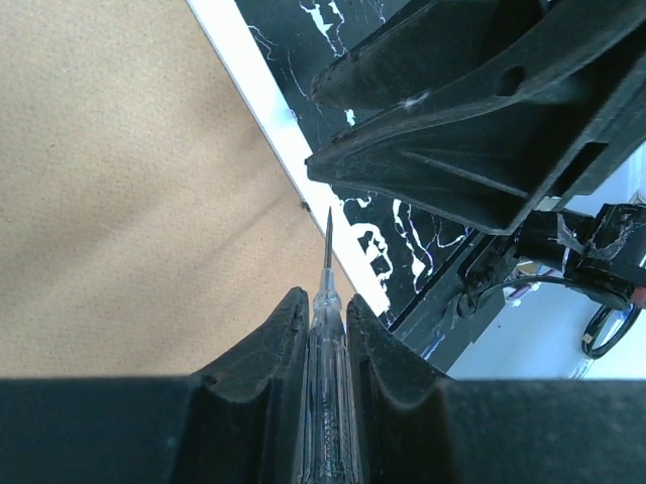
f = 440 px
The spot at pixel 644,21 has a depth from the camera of 9.5cm.
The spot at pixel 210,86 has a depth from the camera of 20.1cm.
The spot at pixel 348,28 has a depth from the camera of 25.9cm.
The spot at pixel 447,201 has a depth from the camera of 16.5cm.
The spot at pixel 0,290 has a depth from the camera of 17.8cm.
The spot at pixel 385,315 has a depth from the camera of 37.1cm.
